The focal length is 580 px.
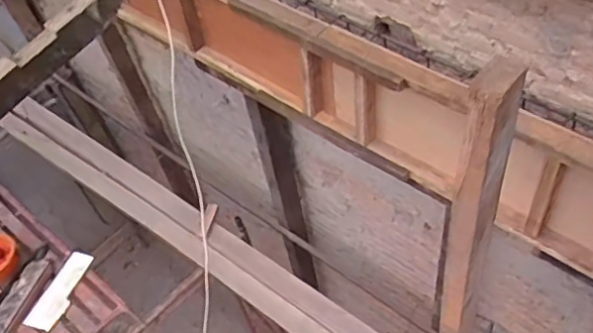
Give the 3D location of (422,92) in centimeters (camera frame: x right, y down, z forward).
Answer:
(32.6, -19.0, 150.4)

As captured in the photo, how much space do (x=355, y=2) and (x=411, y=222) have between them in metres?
0.979

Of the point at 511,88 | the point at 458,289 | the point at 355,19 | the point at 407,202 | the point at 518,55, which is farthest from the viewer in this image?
the point at 407,202

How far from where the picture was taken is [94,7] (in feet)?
6.535

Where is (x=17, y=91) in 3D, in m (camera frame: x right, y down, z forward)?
(-0.911, -0.242, 2.003)

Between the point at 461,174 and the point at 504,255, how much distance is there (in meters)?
1.241

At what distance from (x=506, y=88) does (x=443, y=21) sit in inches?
34.25

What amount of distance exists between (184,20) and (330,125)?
2.290ft

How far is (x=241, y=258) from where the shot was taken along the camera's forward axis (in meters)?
2.790

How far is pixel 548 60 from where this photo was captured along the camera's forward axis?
4.362 feet

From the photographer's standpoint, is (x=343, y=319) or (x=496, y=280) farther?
(x=343, y=319)

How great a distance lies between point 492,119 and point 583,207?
2.645 feet

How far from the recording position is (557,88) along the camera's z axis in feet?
4.482

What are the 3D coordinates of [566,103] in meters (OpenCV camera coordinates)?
(0.650, -0.151, 1.374)

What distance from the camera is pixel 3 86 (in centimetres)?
197.4

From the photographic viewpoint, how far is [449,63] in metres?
1.611

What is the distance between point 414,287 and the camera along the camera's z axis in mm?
2783

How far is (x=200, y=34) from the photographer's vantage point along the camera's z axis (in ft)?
7.633

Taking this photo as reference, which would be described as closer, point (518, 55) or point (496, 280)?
point (518, 55)

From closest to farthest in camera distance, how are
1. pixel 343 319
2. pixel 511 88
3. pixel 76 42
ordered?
pixel 511 88 < pixel 76 42 < pixel 343 319

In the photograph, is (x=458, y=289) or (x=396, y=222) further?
(x=396, y=222)

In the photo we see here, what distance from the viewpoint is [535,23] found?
4.312 feet

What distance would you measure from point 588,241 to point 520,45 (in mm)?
525
